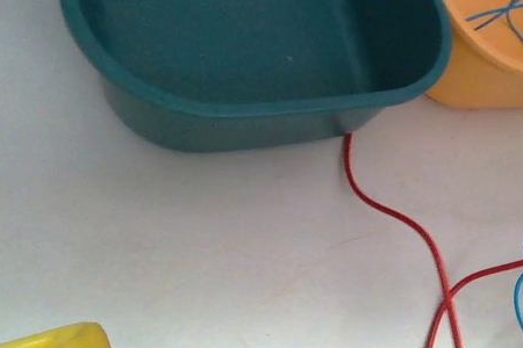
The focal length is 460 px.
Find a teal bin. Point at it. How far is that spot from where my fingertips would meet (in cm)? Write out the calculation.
Where the fingertips would meet: at (338, 345), depth ≈ 9.4 cm
Teal bin: at (241, 22), depth ≈ 24.9 cm
Ahead = object depth - fingertip depth = 24.9 - 9.4 = 15.5 cm
Right of the fingertips ≈ -5.1 cm
Down from the fingertips ≈ -11.9 cm
Total distance = sqrt(ahead^2 + right^2 + down^2) = sqrt(15.5^2 + (-5.1)^2 + (-11.9)^2) = 20.2 cm
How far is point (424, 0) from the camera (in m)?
0.225
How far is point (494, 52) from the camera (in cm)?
22.4
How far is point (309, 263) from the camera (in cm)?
21.9
